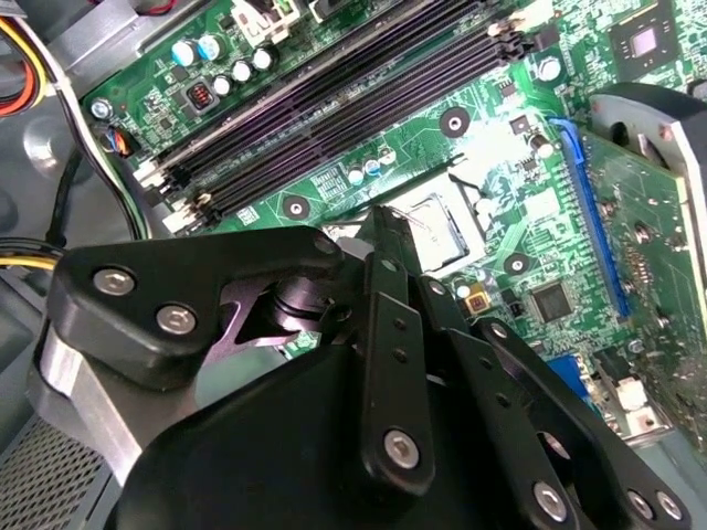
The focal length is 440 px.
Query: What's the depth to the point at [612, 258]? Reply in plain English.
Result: Relative to the camera, the point at [612, 258] sits at a depth of 19.2 cm.
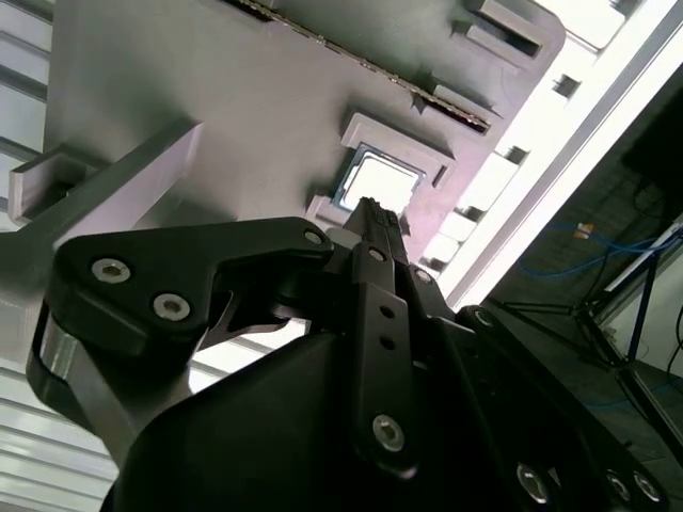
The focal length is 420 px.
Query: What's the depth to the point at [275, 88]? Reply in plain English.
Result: Relative to the camera, the point at [275, 88] sits at a depth of 20.7 cm.
